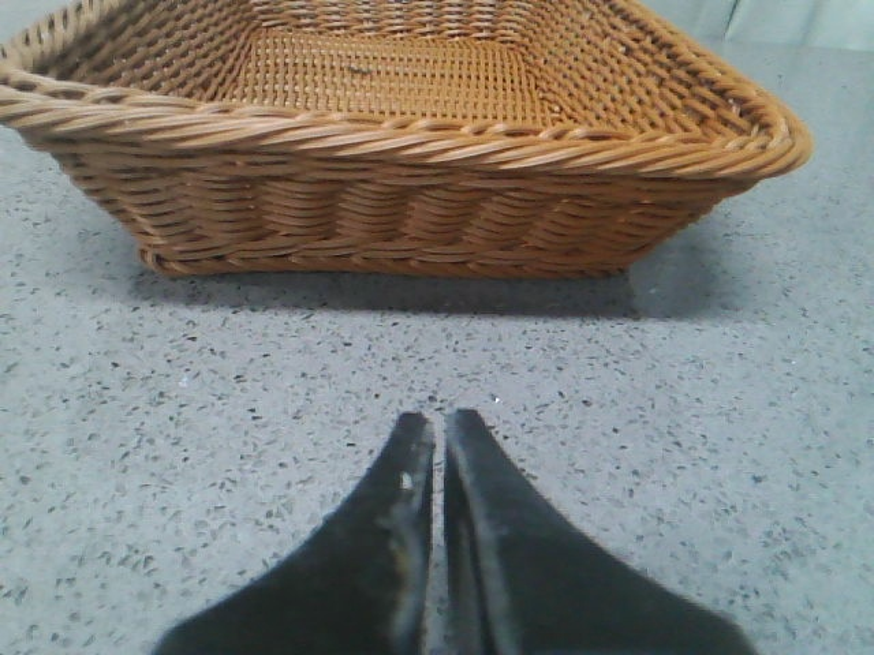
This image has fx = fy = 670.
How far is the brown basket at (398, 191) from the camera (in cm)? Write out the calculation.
Real size ~ 21.6 cm
Edge pixels: (22, 139), (810, 139)
Size in the image = 810 - 22 = 788 px
Depth = focal length * real size / size in the image = 670 * 21.6 / 788 = 18.4 cm
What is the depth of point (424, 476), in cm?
8.8
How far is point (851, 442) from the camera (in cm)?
19.1
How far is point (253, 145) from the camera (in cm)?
16.7
